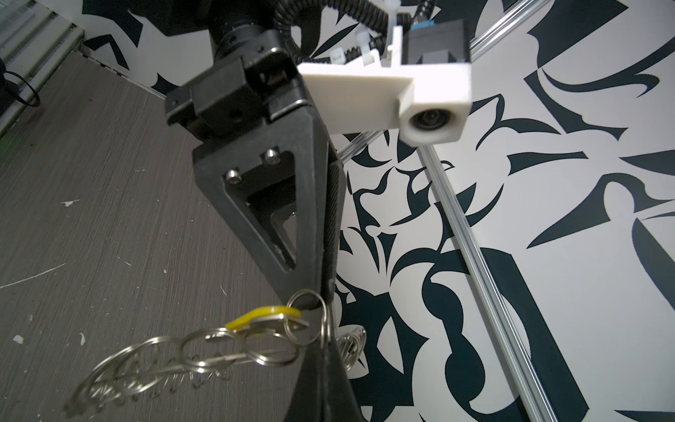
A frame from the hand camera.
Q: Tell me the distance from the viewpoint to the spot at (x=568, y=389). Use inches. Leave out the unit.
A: 14.4
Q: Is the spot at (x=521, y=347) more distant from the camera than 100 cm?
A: No.
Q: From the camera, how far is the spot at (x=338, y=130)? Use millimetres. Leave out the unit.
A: 154
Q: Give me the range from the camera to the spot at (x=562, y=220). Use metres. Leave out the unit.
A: 0.422
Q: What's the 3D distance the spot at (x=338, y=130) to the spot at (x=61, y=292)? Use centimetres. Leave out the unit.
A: 46.6
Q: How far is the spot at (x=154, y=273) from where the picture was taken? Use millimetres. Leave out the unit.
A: 435
